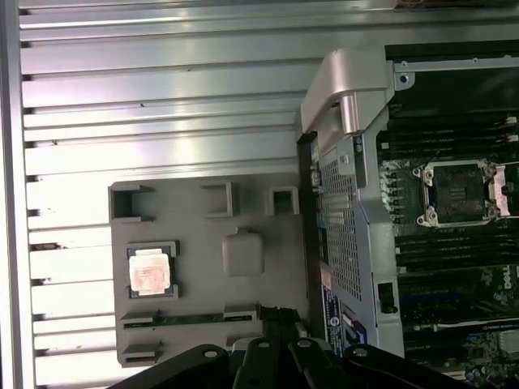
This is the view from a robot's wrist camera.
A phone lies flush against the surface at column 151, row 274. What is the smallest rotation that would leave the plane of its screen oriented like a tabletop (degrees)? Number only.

4

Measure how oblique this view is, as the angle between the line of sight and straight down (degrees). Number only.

4

